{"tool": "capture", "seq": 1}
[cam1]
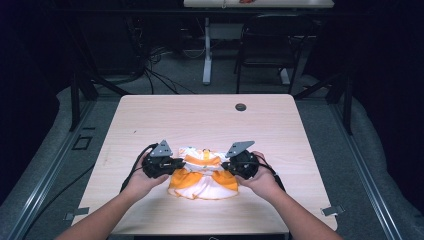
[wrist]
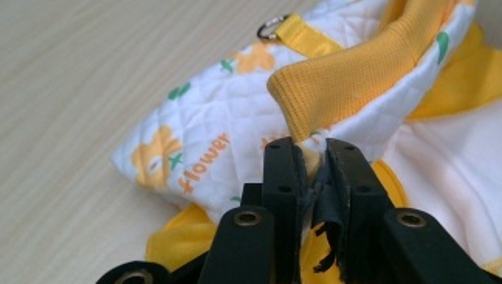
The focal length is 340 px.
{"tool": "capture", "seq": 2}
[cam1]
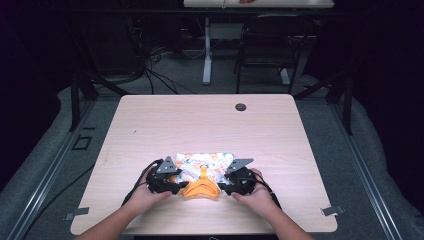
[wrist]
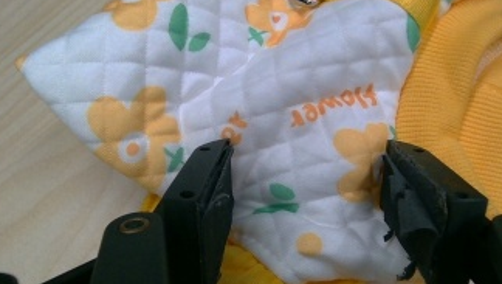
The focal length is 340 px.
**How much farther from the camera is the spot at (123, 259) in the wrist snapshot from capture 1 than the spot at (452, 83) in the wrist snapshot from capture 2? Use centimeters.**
7.7 cm

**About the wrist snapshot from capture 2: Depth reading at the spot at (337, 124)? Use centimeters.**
Roughly 9.4 cm

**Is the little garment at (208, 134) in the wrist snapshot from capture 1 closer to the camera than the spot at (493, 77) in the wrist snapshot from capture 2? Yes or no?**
No

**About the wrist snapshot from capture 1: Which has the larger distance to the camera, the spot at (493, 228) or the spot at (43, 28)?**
The spot at (43, 28)

